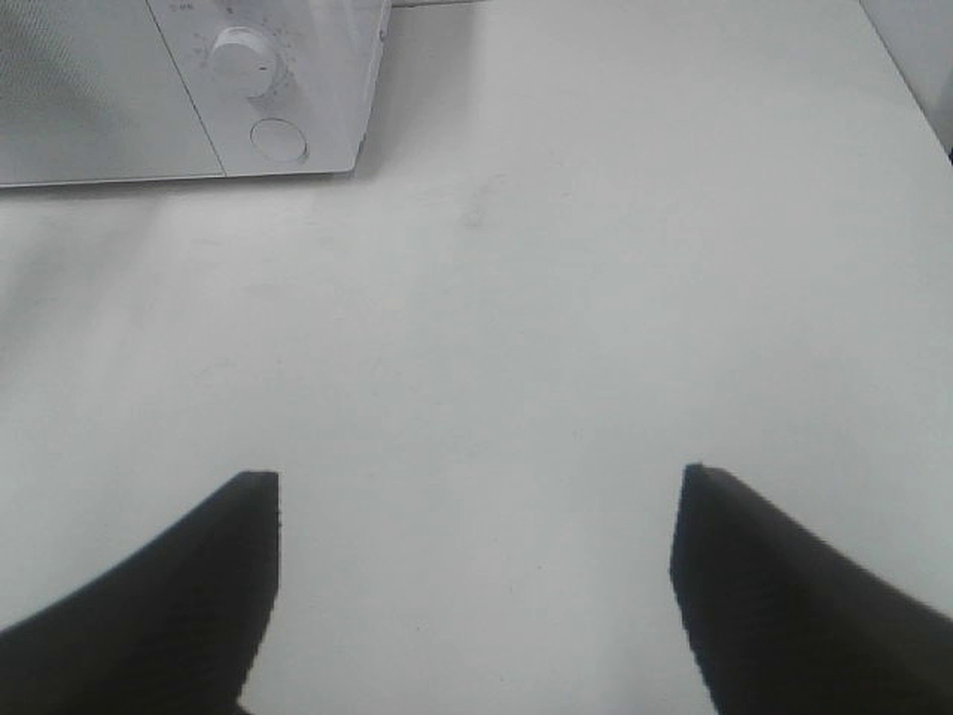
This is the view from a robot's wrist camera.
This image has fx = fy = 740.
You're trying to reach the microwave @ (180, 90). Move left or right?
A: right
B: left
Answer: B: left
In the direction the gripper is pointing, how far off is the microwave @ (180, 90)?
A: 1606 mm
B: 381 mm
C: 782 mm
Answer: B: 381 mm
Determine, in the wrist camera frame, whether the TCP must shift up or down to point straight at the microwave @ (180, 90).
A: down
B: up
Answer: B: up
